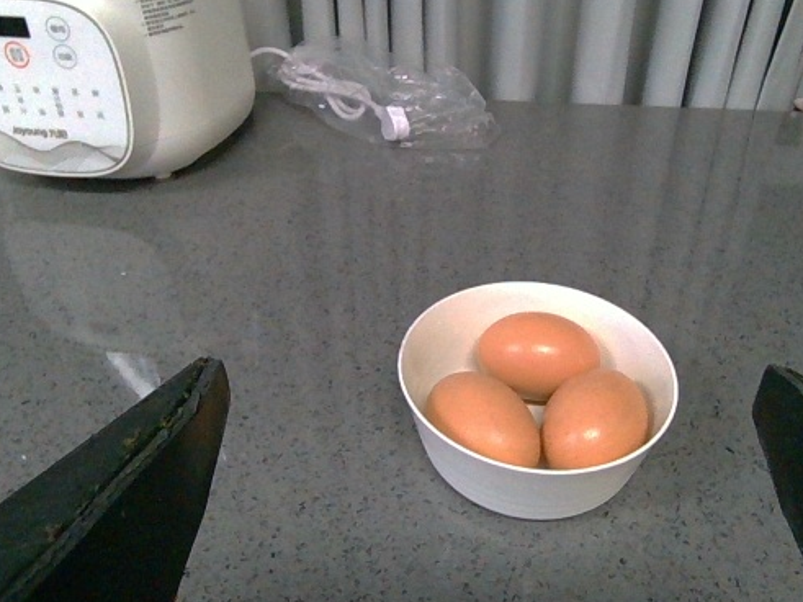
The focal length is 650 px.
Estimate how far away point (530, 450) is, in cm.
25.7
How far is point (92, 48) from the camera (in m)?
0.44
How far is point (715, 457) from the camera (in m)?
0.29
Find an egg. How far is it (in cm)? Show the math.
Position in the image: (471, 408)
Edges: (432, 389), (540, 443)
Apparent size = √((540 - 432)² + (443 - 389)²) = 121 px
Real size ≈ 5.0 cm
Depth = focal length × real size / apparent size = 650 × 5.0 / 121 = 26.9 cm
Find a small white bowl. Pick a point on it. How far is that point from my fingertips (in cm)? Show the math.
Where the fingertips would meet: at (479, 383), depth ≈ 10.0 cm
Small white bowl: at (439, 342), depth ≈ 31.0 cm
Forward = object depth - fingertip depth = 31.0 - 10.0 = 21.0 cm
Right of the fingertips ≈ -0.3 cm
Down from the fingertips ≈ 2.7 cm
Distance = √(forward² + right² + down²) = √(21.0² + (-0.3)² + 2.7²) = 21.2 cm
